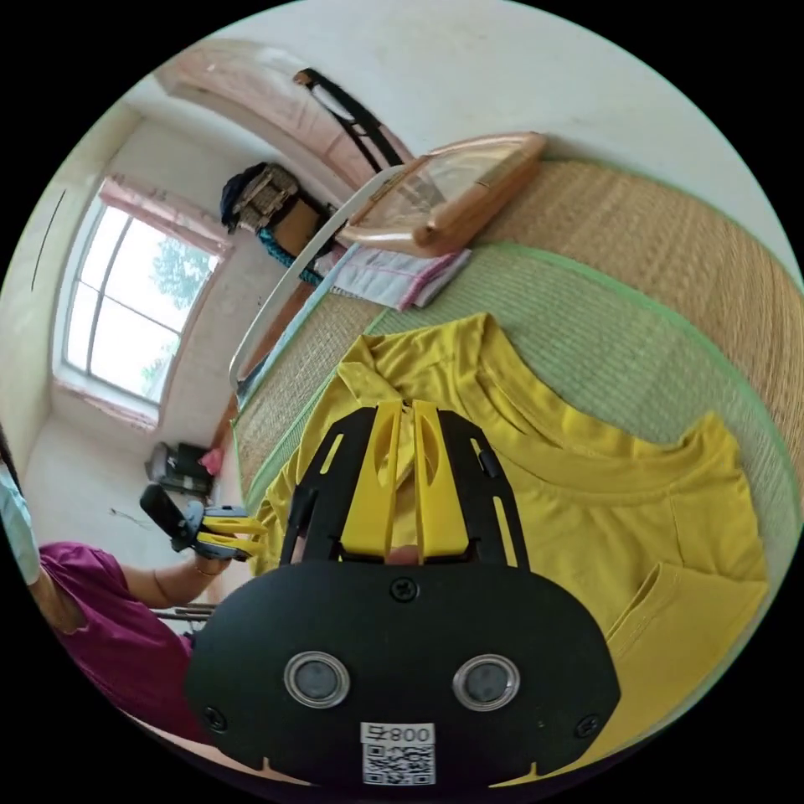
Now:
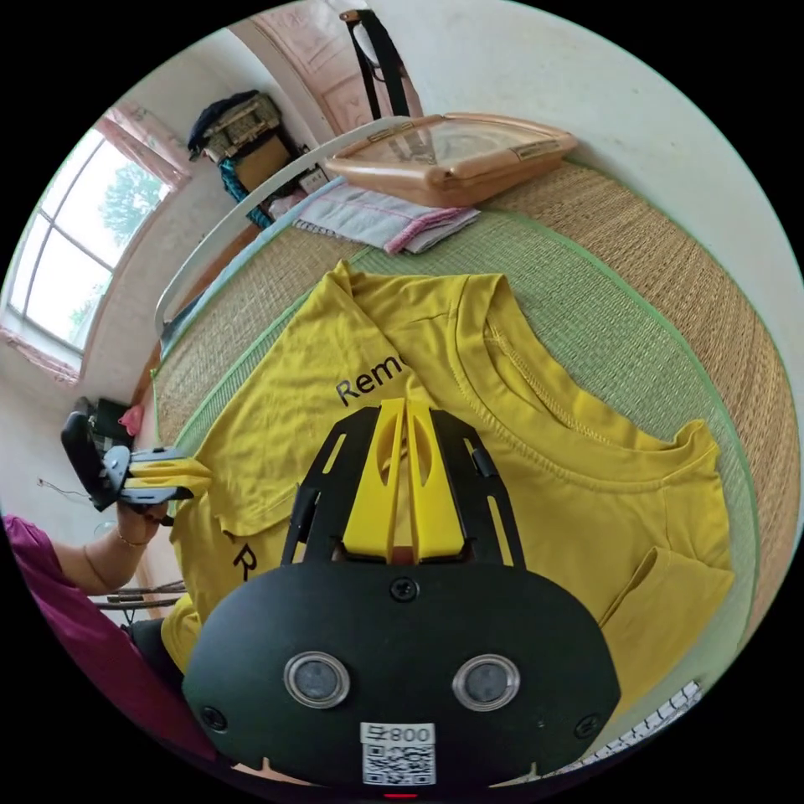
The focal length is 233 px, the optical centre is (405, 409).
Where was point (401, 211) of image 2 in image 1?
[406, 269]
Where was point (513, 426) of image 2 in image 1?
[504, 449]
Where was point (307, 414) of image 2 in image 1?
hidden
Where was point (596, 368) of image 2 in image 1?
[585, 381]
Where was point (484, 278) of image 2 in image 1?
[472, 320]
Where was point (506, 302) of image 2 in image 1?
[495, 336]
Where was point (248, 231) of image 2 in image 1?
[301, 288]
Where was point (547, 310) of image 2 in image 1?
[534, 334]
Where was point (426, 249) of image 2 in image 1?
[430, 301]
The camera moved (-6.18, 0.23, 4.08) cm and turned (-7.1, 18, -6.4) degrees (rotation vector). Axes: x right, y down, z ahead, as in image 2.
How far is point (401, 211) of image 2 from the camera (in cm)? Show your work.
Same point in image 1: (406, 269)
Lens distortion: too large to triangulate
Depth by eye: about 24.0 cm
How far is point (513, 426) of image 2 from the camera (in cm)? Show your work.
Same point in image 1: (504, 449)
Lens distortion: small
Without the rotation = (504, 449) rotated by (7.1, -18, 6.4) degrees = (422, 424)
Disparity in x = 422 - 513 = -91 px
Pixels from centre = 422 - 405 = 17 px
Depth = (focal length * move right - pixels from centre * move ahead) / disparity = (233 * (-6.18) - 17 * 4.08) / (-91) = (-1439.94 - 69.36) / (-91) = -1509.3 / (-91) = 16.6 cm
